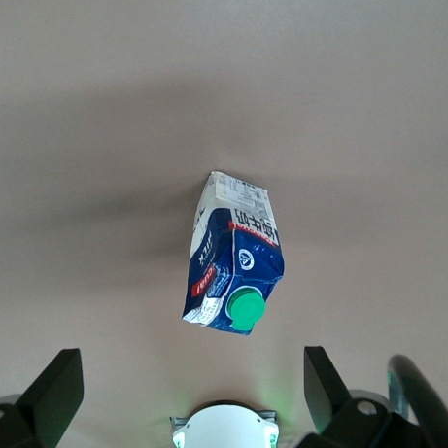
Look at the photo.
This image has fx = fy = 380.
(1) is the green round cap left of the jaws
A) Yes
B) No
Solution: B
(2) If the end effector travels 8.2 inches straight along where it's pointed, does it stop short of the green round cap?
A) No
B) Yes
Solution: A
